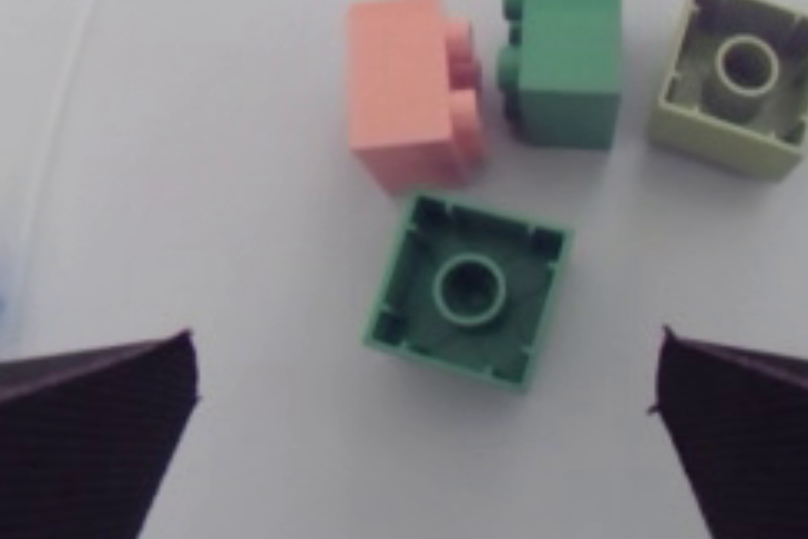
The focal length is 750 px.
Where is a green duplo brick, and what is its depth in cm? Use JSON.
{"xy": [563, 1], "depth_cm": 14.1}
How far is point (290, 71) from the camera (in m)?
0.180
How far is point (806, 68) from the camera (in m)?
0.142
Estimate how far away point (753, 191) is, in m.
0.153
